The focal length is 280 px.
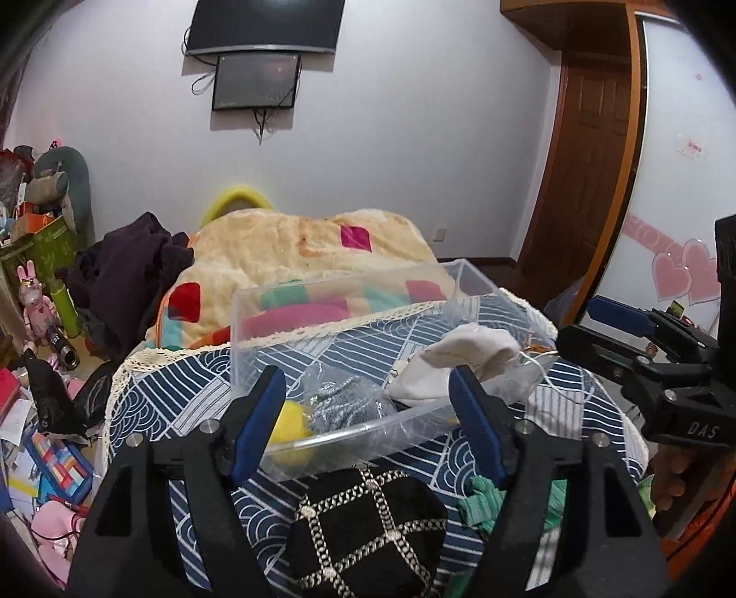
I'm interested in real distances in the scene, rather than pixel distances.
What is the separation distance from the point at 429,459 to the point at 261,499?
138mm

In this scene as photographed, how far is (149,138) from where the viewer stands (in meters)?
0.910

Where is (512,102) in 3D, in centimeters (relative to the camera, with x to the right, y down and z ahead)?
(103.2, -140.1, 147.7)

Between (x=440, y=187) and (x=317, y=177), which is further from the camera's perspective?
(x=440, y=187)

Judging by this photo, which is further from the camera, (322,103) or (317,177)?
(317,177)

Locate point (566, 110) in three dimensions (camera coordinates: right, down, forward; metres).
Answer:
(1.551, -1.470, 1.435)

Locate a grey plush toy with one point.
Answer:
(60, 183)

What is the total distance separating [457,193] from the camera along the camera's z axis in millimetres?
1766

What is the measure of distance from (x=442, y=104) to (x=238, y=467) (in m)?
1.840

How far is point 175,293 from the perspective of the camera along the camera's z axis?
1.650ft

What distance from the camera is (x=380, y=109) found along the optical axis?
4.227ft

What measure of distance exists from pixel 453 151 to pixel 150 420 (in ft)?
6.198

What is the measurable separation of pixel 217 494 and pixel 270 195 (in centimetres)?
151.7

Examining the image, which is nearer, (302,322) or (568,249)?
(302,322)

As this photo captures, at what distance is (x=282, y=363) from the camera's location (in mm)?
273

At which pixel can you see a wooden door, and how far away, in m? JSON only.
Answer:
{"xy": [584, 169], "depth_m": 1.443}

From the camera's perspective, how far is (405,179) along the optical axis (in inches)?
62.33

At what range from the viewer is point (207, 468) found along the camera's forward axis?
5.5cm

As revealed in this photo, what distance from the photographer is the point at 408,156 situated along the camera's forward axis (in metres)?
1.504
